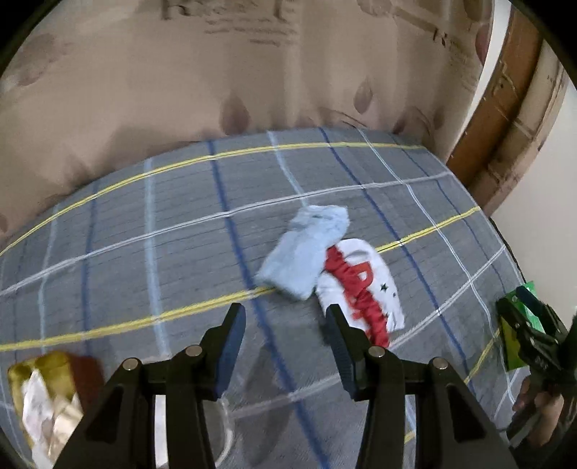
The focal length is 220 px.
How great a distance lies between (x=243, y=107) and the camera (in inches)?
11.58

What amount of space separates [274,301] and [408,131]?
580 mm

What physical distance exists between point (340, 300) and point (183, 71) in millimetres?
348

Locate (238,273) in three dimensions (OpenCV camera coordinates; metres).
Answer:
(-0.048, 0.025, 0.227)

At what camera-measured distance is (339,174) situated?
33.1 centimetres

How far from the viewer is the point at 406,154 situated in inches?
16.53

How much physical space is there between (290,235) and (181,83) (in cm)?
26.2

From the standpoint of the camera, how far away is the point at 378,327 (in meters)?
0.187

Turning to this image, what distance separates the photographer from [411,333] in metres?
0.208

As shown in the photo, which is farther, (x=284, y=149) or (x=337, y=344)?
(x=284, y=149)

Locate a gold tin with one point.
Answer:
(40, 379)

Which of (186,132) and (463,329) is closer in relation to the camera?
(463,329)

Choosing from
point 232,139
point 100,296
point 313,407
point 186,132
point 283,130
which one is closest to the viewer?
point 313,407

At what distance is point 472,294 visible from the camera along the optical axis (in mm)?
242

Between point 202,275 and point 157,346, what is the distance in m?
0.090

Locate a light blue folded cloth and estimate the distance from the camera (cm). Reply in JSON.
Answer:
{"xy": [307, 249], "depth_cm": 20.0}

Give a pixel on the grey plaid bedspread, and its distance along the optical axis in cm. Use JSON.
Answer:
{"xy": [144, 253], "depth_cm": 22.3}

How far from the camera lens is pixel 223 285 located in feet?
0.717

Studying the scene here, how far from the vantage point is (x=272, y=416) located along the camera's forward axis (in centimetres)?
15.6

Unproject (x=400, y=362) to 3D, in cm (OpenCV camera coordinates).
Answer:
(4.4, 4.3, 6.7)
